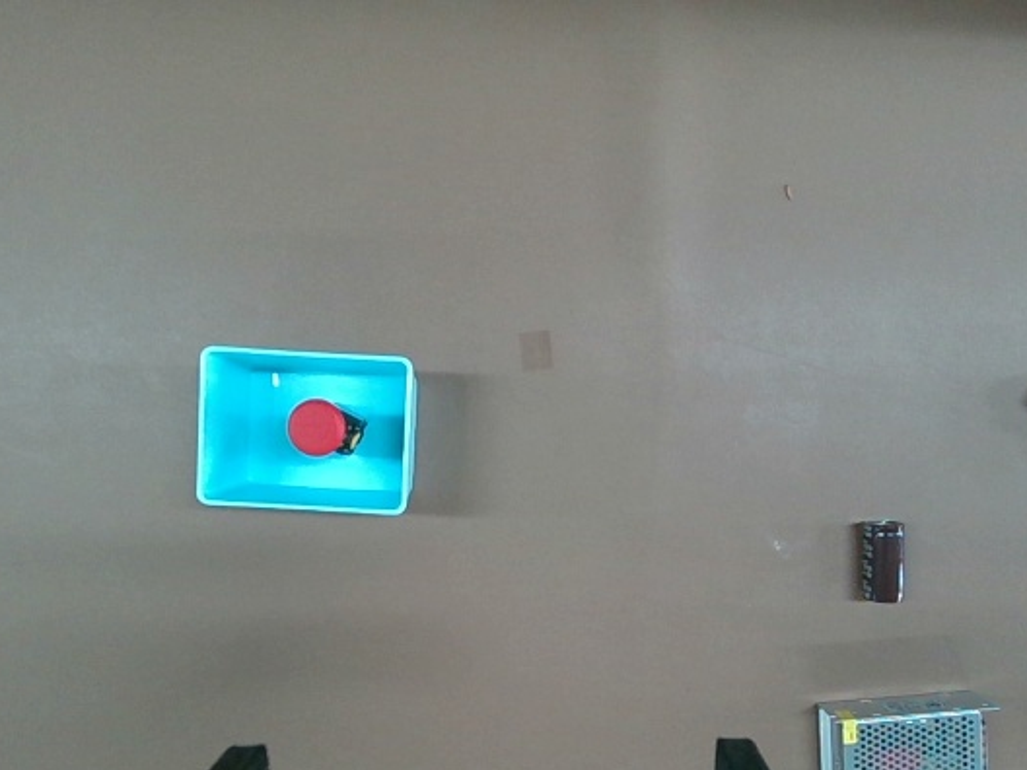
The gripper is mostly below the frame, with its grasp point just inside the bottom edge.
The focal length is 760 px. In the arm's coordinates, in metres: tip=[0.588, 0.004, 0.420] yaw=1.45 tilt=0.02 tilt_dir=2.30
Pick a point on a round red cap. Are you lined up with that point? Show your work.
Round red cap: at (316, 422)
Where the gripper would land: (525, 515)
Offset right in the picture ≈ -0.138 m
Offset up in the picture ≈ 0.076 m
Picture right, in the arm's axes = (cos(yaw), sin(yaw)) = (cos(1.45), sin(1.45)) = (0.121, 0.993)
Picture up, in the arm's axes = (-sin(yaw), cos(yaw)) = (-0.993, 0.121)
Move = offset right · picture right + offset up · picture up = -0.138 · (0.121, 0.993) + 0.076 · (-0.993, 0.121) = (-0.092, -0.128) m
Target = tip + move = (0.588, 0.004) + (-0.092, -0.128) = (0.496, -0.124) m
Length of the move = √((-0.092)² + (-0.128)²) = 0.158 m
Lined up (within 0.02 m)? 0.158 ≥ 0.02, so no
